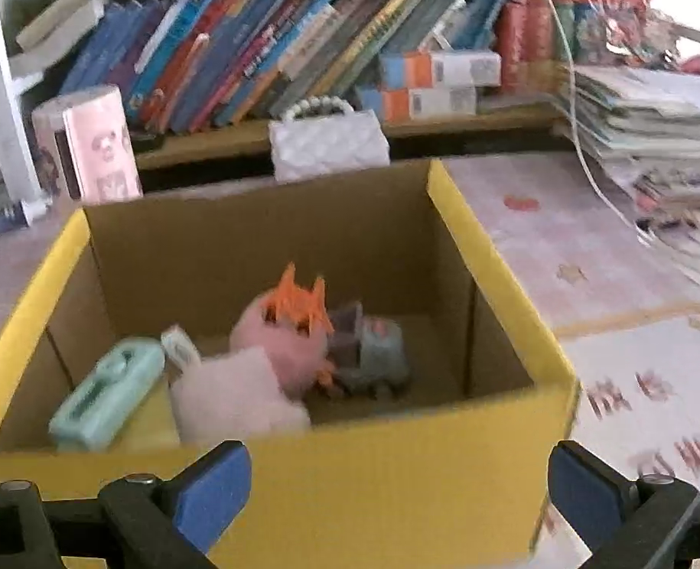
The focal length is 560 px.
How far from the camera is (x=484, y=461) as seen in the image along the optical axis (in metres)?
0.190

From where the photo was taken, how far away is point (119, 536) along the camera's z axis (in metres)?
0.074

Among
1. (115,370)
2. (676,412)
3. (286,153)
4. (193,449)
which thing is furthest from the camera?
(286,153)

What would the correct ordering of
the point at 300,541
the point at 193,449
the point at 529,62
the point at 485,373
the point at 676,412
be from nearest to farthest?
1. the point at 193,449
2. the point at 300,541
3. the point at 485,373
4. the point at 676,412
5. the point at 529,62

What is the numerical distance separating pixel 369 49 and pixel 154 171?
12.19 inches

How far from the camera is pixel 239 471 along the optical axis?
12.1 cm

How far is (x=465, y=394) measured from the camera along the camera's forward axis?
32.9 cm

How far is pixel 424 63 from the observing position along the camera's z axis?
0.653 meters

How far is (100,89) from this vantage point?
453 mm

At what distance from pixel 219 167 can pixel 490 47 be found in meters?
0.387

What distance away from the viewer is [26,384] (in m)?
0.245

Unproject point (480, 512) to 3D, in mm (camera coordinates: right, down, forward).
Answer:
(51, 89, 208)

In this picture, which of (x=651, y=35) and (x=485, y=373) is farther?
(x=651, y=35)

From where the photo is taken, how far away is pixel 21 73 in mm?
582

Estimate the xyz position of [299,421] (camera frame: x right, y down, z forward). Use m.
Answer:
(-0.024, 0.062, 0.256)

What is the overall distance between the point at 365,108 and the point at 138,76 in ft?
0.958

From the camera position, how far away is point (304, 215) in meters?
0.359

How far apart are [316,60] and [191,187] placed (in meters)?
0.222

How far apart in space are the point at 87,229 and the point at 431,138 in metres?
0.473

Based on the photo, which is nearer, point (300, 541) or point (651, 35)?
point (300, 541)

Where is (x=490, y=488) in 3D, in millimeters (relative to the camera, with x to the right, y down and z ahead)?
(52, 76, 200)

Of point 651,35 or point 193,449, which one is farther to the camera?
point 651,35
